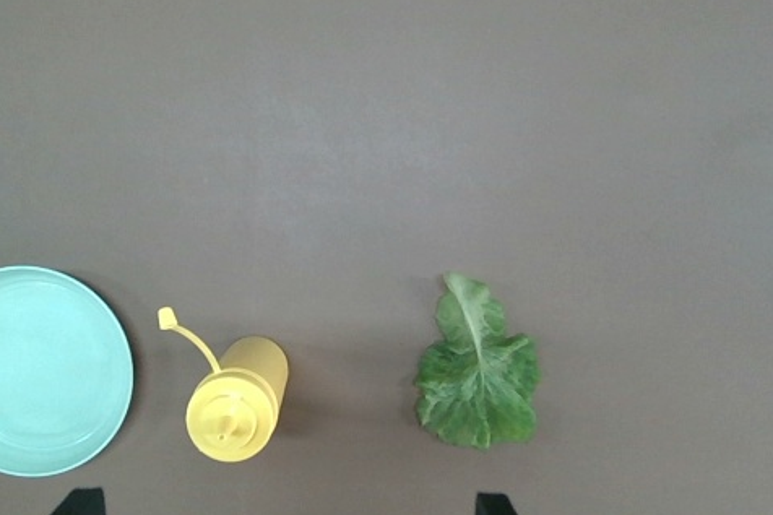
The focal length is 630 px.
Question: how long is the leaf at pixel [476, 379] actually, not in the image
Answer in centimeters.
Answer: about 15.5 cm

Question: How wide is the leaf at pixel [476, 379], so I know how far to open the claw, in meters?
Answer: about 0.109 m

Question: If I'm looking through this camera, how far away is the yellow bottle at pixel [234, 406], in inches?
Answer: about 17.0 in

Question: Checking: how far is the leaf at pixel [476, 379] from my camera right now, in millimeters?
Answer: about 582 mm

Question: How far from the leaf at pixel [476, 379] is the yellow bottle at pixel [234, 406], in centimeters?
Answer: about 24.9 cm

